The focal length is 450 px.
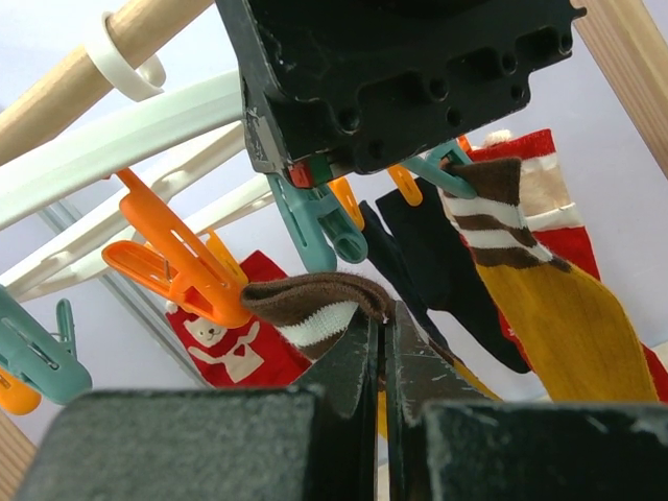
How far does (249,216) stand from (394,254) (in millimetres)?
314

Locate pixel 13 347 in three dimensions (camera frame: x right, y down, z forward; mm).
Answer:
(-117, 36, 179)

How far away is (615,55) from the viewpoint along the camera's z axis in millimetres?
254

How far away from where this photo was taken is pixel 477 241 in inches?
8.74

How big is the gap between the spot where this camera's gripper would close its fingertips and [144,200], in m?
0.086

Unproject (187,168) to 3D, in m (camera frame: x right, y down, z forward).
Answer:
(-0.065, -0.037, 0.210)

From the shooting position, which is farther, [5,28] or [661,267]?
[5,28]

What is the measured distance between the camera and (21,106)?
0.298 m

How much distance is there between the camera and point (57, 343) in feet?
0.620

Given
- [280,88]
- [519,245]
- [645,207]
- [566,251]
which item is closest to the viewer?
[280,88]

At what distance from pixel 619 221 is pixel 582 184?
67mm

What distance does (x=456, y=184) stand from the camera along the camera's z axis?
0.639 ft

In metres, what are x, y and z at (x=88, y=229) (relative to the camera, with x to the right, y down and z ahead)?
(-0.131, -0.012, 0.258)

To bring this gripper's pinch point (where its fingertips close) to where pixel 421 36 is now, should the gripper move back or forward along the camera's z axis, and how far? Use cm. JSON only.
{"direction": "back", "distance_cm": 6.5}

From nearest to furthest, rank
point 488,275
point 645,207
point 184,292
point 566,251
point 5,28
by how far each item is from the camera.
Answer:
point 184,292
point 488,275
point 566,251
point 645,207
point 5,28

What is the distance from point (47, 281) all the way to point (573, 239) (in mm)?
331

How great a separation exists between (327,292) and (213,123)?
0.230ft

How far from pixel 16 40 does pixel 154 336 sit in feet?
1.468

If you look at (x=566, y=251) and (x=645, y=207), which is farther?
(x=645, y=207)

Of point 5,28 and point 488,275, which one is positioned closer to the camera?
point 488,275

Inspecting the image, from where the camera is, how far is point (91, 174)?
15.1cm

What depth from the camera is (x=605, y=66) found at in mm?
269

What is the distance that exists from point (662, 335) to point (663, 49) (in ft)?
1.470

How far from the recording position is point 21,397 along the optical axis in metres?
0.232

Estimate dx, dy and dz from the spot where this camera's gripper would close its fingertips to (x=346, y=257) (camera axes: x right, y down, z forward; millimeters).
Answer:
(-12, -17, 21)

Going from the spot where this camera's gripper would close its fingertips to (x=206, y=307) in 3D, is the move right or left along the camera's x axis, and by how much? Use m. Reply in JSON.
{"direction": "left", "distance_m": 0.062}

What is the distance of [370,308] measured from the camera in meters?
0.129
